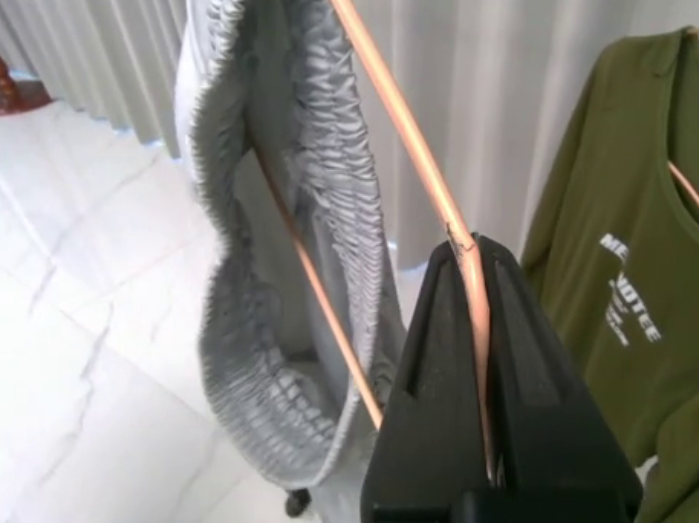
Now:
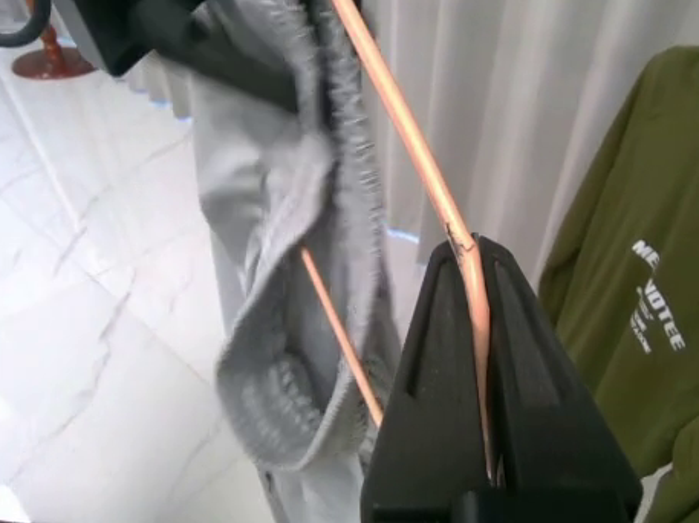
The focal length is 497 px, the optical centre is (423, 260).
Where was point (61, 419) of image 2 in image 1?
[48, 464]
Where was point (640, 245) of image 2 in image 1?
[607, 239]
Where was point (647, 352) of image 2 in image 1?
[625, 345]
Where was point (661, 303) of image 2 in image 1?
[634, 296]
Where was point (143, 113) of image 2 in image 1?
[106, 142]
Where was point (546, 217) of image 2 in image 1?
[521, 212]
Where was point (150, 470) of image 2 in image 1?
[144, 506]
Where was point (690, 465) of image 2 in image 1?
[674, 457]
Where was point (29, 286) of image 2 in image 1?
[3, 330]
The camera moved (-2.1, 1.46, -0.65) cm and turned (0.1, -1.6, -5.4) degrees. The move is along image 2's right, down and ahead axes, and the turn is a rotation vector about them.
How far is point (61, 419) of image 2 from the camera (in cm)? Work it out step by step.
In image 1: (48, 464)
Lens distortion: too large to triangulate
Estimated depth ~ 118.0 cm
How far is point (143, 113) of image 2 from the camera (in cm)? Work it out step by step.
In image 1: (106, 142)
Lens distortion: small
Corrected for the turn = (106, 142) rotated by (-0.1, 1.6, 5.4) degrees = (137, 117)
Shift in x = 137 - 143 = -6 px, too small to triangulate
Estimated depth ~ 236.3 cm
